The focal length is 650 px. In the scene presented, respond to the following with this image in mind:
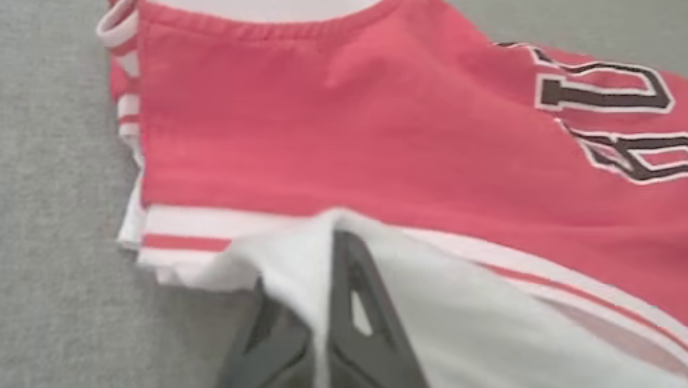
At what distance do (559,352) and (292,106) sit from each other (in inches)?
3.65

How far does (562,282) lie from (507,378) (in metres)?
0.04

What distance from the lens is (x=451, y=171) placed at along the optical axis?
18.9 cm

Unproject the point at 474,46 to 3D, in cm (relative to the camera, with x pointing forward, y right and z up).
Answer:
(22.2, 4.4, 5.0)

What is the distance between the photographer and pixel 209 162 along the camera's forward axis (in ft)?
0.56

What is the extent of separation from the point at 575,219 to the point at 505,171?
0.03 metres

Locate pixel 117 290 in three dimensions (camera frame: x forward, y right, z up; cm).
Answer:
(16.7, -5.9, -2.5)

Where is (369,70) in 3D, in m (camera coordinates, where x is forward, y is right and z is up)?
(0.183, 0.007, 0.035)

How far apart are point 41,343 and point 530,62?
178 mm

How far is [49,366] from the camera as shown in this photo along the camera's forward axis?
0.489ft

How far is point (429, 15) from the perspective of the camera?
0.21 m

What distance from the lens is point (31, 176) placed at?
0.18 m

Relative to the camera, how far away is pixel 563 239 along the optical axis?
0.19 meters

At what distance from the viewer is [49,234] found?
0.17 m

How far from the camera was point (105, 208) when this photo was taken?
182mm

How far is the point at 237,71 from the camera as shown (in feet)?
0.57

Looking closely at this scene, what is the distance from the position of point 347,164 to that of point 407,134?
0.02m
